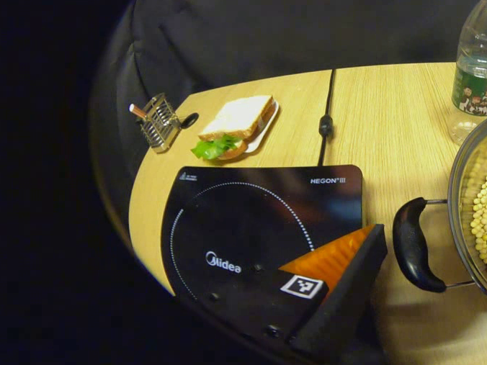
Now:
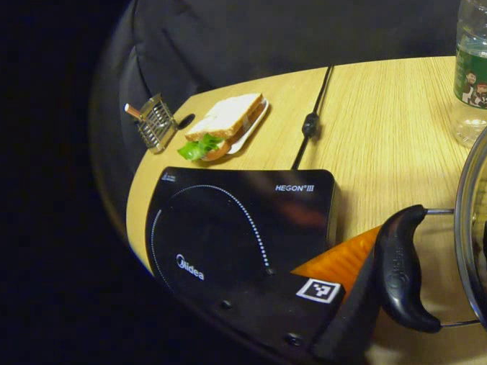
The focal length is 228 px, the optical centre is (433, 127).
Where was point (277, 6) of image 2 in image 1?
[281, 10]
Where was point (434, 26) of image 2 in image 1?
[431, 31]
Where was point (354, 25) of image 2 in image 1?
[355, 31]
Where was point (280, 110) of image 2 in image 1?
[290, 111]
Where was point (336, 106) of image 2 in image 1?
[344, 109]
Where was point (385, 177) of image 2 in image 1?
[395, 170]
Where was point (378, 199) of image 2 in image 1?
[390, 191]
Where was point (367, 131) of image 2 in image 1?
[375, 131]
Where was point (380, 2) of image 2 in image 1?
[380, 10]
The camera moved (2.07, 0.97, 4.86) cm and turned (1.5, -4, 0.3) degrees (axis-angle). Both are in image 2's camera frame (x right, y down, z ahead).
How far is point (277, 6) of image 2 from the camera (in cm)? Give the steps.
Match in image 1: (281, 10)
Lens distortion: too large to triangulate
Estimated depth ≈ 31.5 cm
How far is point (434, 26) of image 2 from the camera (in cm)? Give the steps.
Match in image 1: (431, 31)
Lens distortion: too large to triangulate
Estimated depth ≈ 41.0 cm
